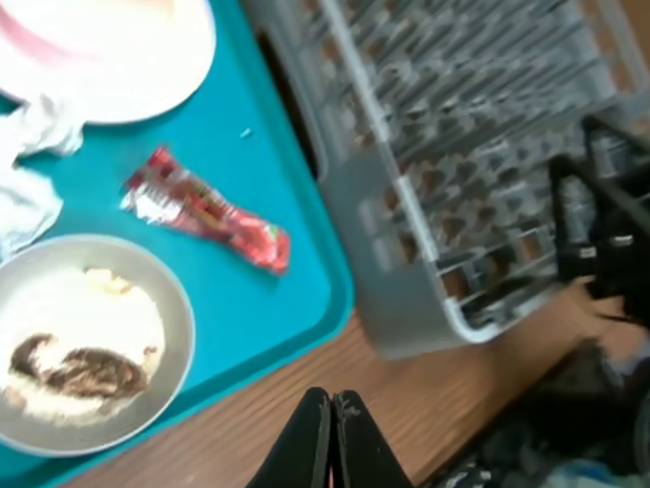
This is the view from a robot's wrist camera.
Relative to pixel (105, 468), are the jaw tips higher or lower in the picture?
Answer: higher
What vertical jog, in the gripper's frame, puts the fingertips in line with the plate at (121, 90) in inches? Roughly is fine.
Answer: 1 up
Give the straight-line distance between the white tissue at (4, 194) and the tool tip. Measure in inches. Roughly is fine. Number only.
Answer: 11
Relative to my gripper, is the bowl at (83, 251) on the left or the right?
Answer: left
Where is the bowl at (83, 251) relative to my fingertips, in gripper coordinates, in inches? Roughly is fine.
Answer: 6 left, then 2 down, then 7 forward
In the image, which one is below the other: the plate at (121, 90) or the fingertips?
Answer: the fingertips
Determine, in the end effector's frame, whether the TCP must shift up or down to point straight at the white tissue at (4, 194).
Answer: down
